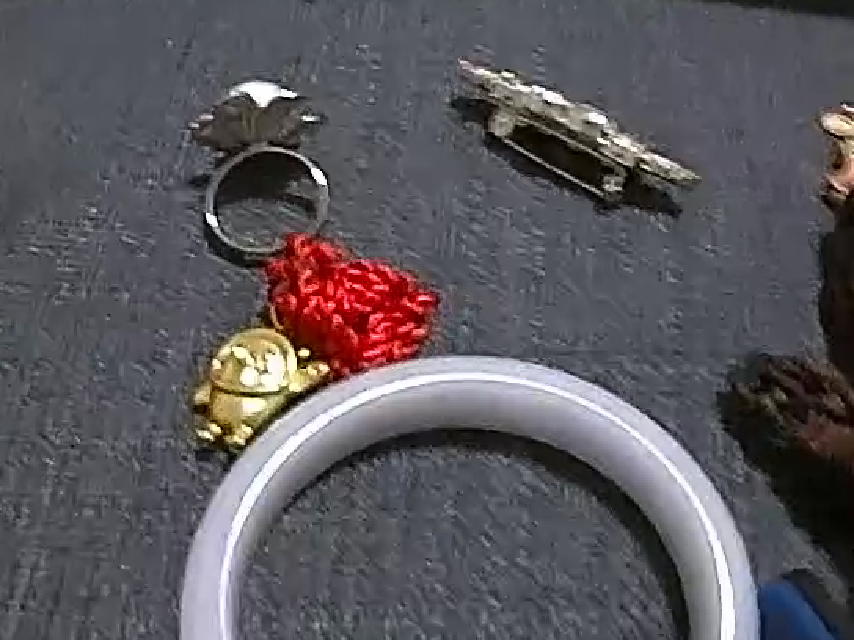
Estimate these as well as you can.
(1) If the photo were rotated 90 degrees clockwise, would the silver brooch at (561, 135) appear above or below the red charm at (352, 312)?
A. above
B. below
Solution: B
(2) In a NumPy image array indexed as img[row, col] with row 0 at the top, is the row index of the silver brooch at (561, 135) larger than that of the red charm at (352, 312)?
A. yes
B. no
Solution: B
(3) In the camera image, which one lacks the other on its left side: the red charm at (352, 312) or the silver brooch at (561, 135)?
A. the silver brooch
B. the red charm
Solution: B
